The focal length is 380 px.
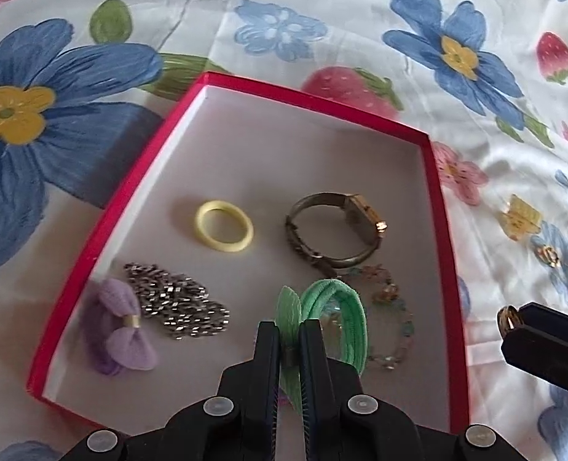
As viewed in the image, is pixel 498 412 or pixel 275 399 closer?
pixel 275 399

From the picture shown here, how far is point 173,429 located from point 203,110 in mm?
284

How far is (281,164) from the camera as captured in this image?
0.293 metres

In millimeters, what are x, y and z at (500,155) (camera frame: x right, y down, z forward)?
(259, -91, 397)

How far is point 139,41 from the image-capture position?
0.329 metres

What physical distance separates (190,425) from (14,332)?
14.6 centimetres

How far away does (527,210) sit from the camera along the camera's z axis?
312 millimetres

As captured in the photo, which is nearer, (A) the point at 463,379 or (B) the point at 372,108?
(A) the point at 463,379

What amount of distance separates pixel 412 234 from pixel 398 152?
0.310ft

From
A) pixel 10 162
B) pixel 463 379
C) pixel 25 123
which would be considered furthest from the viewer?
pixel 25 123

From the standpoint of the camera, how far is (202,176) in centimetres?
26.8

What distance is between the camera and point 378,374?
0.200 meters

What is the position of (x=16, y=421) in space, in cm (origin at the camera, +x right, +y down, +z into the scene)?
(-12.6, 8.9, 12.9)

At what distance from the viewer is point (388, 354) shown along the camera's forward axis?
0.680 feet

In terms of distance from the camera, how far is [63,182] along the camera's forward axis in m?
0.218

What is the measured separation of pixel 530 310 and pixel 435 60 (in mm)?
468

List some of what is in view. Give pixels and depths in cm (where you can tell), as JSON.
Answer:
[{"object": "beaded bracelet", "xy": [396, 307]}, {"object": "red box", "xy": [439, 209], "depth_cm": 26.9}, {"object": "silver chain", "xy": [178, 301]}, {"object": "yellow ring", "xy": [222, 225]}, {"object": "purple bow", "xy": [120, 338], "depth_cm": 16.8}, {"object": "green hair tie", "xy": [338, 307]}]

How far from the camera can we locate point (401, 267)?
0.255m
